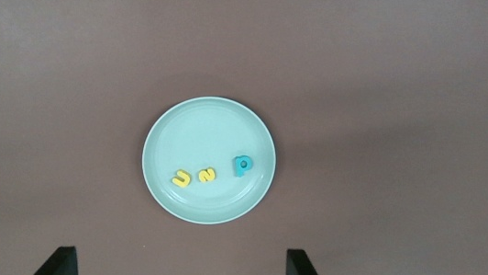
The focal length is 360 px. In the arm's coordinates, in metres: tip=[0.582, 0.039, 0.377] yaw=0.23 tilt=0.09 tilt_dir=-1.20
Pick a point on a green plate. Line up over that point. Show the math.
Green plate: at (180, 127)
Where the gripper would land: (195, 116)
Error right in the picture: about -0.023 m
Error up in the picture: about -0.016 m
Picture right, in the arm's axes = (cos(yaw), sin(yaw)) = (cos(0.23), sin(0.23)) = (0.974, 0.228)
Picture up, in the arm's axes = (-sin(yaw), cos(yaw)) = (-0.228, 0.974)
Move = error right * picture right + error up * picture up = -0.023 * (0.974, 0.228) + (-0.016) * (-0.228, 0.974) = (-0.019, -0.021) m
Target = tip + move = (0.582, 0.039) + (-0.019, -0.021) = (0.563, 0.018) m
Length of the move = sqrt((-0.019)^2 + (-0.021)^2) = 0.028 m
Lined up to begin with (within 0.02 m)? 0.028 >= 0.02, so no
